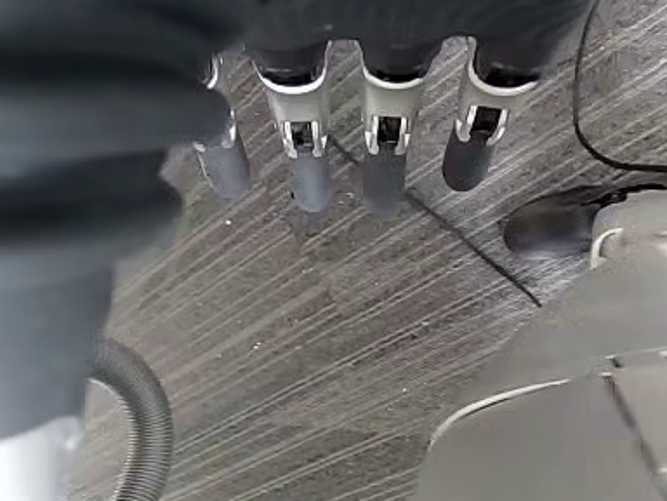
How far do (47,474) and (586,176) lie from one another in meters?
0.61

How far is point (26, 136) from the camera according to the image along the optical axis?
0.05m

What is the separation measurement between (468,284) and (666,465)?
52.8 centimetres

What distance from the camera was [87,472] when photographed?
94.2 cm

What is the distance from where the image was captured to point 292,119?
171 millimetres

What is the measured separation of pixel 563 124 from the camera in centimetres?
57.7

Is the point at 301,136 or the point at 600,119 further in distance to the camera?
the point at 600,119

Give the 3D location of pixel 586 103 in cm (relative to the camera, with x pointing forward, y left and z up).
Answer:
(56.5, -25.7, 14.9)

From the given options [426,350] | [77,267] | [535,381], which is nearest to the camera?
[77,267]

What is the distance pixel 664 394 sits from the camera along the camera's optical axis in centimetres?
15.7

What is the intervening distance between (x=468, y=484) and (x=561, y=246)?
1.620 ft

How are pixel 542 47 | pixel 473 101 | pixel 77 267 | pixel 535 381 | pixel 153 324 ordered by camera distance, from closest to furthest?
pixel 77 267 < pixel 542 47 < pixel 473 101 < pixel 535 381 < pixel 153 324

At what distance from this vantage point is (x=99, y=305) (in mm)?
66

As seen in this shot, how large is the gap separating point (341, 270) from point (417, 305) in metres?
0.11

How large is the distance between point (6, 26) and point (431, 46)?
111 millimetres

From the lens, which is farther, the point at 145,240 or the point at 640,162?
the point at 640,162

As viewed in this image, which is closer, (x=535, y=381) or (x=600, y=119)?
(x=535, y=381)

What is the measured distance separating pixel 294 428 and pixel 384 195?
24.72 inches

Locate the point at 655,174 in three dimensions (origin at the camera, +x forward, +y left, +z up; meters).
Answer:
(0.556, -0.324, 0.075)

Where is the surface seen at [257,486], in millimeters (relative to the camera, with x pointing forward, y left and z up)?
(839, 119, -369)

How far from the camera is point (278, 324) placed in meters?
0.76

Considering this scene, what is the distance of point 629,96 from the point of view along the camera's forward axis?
0.55 metres

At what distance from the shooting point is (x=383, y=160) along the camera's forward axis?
8.32 inches
